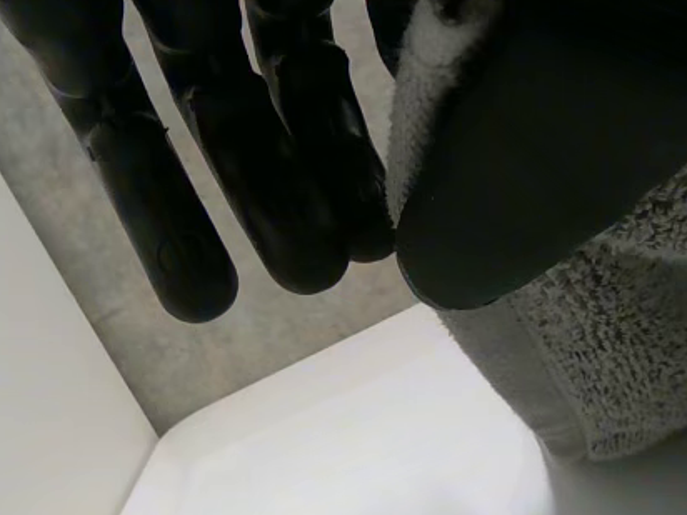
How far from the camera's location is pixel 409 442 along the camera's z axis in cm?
40.4

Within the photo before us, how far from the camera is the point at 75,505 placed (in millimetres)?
503

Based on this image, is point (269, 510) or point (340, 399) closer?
point (269, 510)

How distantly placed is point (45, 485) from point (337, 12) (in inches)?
19.71

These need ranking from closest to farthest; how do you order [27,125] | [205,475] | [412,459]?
[412,459]
[205,475]
[27,125]

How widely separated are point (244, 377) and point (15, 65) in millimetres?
384

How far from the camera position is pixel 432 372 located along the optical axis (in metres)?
0.49

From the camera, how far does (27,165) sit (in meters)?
0.68

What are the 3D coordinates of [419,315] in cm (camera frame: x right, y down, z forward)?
(7.9, 6.1, 67.0)

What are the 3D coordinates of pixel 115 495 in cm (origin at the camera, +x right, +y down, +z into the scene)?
(-19.5, 20.6, 56.2)

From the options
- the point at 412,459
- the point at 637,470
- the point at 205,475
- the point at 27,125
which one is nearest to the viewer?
the point at 637,470

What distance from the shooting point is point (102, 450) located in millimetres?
584

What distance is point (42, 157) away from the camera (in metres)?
0.68

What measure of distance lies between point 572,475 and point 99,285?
1.808 ft

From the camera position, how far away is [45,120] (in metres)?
0.67

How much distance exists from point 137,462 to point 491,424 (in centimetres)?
39.3

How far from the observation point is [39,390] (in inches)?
21.32

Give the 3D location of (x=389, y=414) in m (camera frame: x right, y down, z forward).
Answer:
(0.033, 0.112, 0.460)

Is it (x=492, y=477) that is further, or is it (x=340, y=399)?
(x=340, y=399)

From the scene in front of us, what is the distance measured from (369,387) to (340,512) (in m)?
0.17

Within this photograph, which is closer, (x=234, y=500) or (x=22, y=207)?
(x=234, y=500)

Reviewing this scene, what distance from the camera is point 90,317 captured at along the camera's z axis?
704 millimetres

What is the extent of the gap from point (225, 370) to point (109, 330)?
0.13 m
